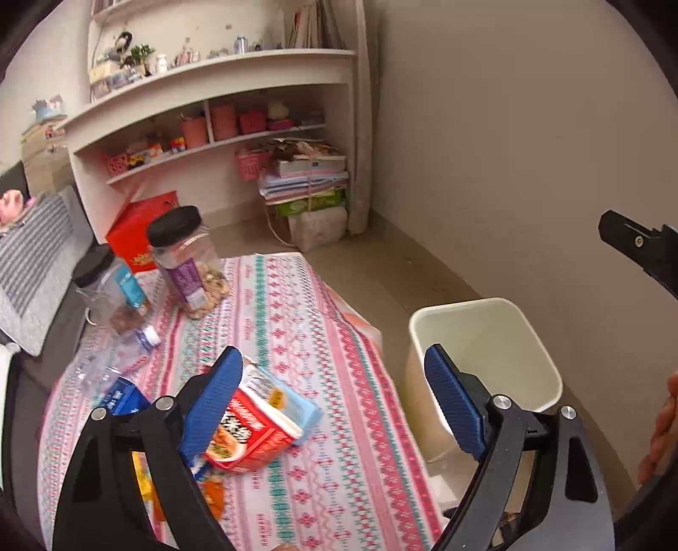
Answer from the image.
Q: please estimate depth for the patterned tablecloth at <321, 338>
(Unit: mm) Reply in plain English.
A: 368 mm or so.
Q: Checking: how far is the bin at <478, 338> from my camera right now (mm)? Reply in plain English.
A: It's 453 mm away.
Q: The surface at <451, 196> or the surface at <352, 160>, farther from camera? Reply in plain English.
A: My answer is the surface at <352, 160>.
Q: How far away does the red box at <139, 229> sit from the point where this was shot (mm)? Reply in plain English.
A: Approximately 723 mm.
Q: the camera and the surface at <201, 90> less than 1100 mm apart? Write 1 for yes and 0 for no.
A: 1
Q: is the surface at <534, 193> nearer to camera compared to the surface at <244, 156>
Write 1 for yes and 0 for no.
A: 1
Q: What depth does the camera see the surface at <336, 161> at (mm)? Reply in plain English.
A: Roughly 888 mm.
